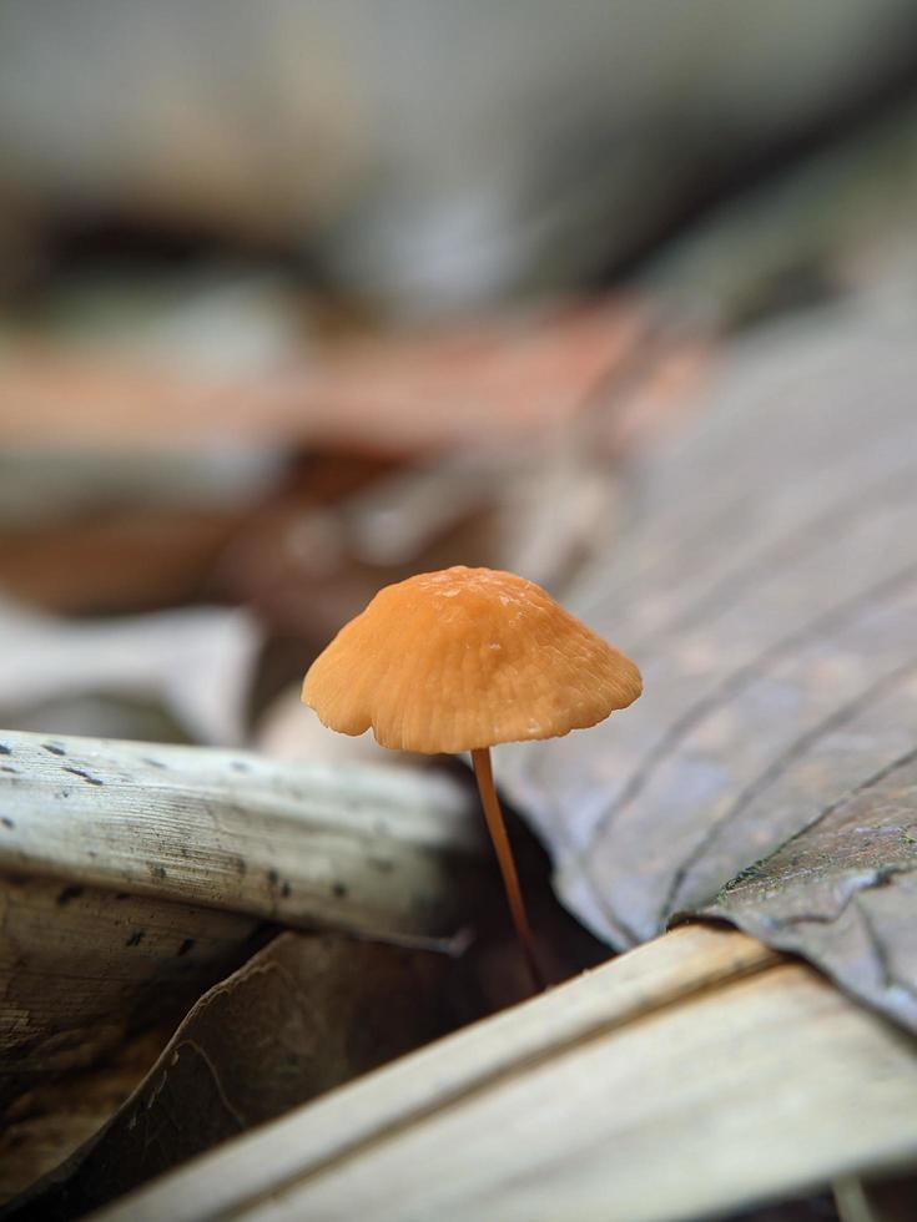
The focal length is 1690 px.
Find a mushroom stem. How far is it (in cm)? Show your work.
Position in the image: (504, 859)
Opposite edges: (477, 747), (539, 991)
Apparent size = sqrt((539 - 477)**2 + (991 - 747)**2) = 252 px
Actual size ~ 1.2 cm
Distance from the camera = focal length * actual size / apparent size = 1690 * 1.2 / 252 = 8.0 cm
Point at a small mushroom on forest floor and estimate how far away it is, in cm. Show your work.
Position in the image: (470, 681)
Opposite edges: (336, 636), (624, 707)
Apparent size = sqrt((624 - 336)**2 + (707 - 636)**2) = 297 px
Actual size ~ 1.4 cm
Distance from the camera = focal length * actual size / apparent size = 1690 * 1.4 / 297 = 8.0 cm
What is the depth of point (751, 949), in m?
0.071
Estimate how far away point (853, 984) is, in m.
0.067
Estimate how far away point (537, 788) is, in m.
0.092
